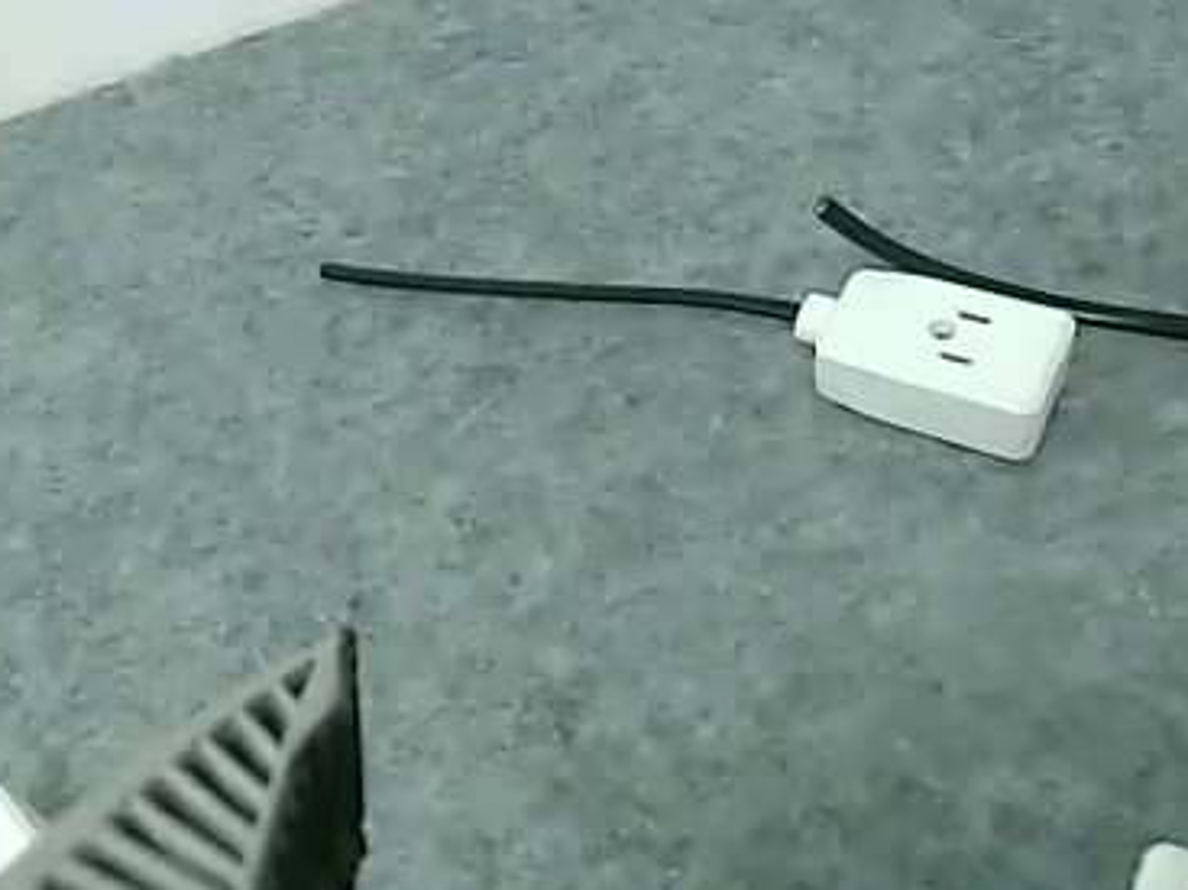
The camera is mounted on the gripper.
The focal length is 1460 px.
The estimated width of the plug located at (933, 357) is 3 cm.
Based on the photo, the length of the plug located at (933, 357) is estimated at 6 cm.
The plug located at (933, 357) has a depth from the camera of 31 cm.
